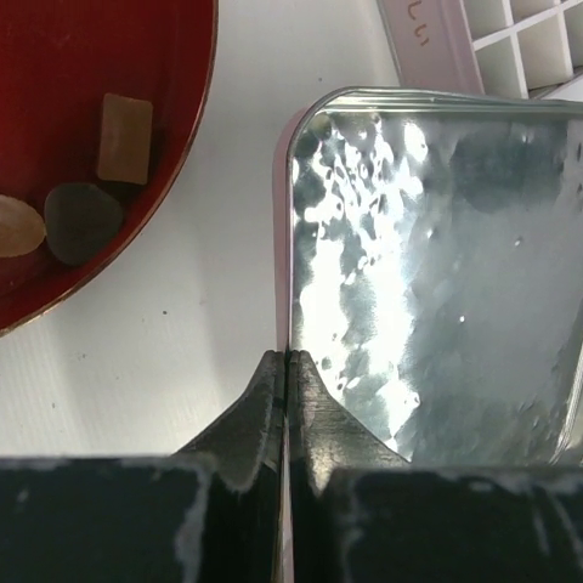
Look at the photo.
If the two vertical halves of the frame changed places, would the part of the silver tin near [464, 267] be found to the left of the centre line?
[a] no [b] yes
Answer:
[b] yes
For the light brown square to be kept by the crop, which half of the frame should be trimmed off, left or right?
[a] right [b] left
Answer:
[a] right
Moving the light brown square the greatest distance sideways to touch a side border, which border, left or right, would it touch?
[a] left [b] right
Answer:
[b] right
